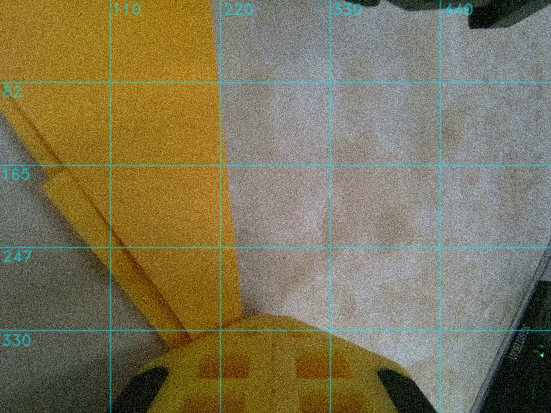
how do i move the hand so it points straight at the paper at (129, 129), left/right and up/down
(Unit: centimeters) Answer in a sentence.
The gripper is lined up with the paper at (129, 129) once it moves 2.7 cm left and 5.7 cm up.
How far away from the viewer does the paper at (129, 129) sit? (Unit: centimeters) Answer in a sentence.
The distance between the camera and the paper at (129, 129) comes out to 6.4 cm.
